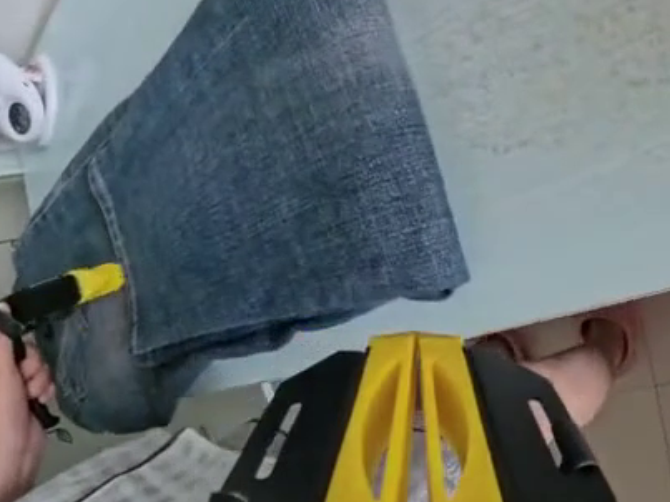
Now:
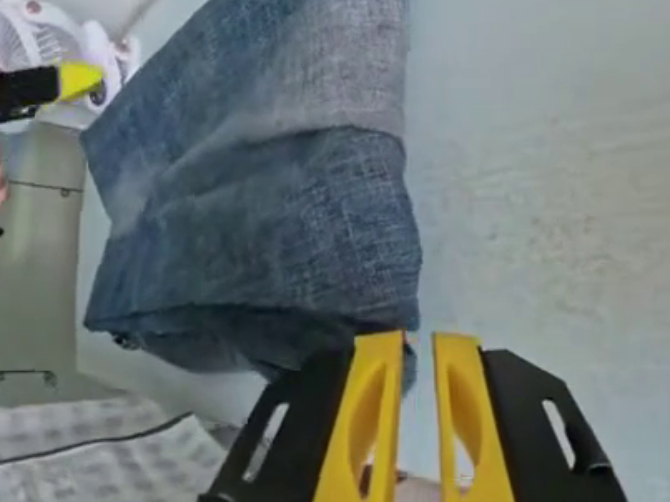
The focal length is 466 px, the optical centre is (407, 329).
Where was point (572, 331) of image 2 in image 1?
[654, 104]
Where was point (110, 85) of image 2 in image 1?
[34, 114]
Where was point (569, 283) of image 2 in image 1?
[634, 61]
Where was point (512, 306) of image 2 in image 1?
[585, 102]
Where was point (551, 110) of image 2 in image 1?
out of view
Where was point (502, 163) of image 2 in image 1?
out of view
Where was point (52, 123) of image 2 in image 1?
out of view
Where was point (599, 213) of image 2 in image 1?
out of view
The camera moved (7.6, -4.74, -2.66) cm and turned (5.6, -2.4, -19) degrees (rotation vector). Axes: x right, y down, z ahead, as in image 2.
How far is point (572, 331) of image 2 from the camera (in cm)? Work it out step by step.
In image 1: (654, 104)
Lens distortion: too large to triangulate
Estimated depth ≈ 23.0 cm
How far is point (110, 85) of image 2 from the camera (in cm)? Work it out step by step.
In image 1: (34, 114)
Lens distortion: too large to triangulate
Estimated depth ≈ 58.8 cm
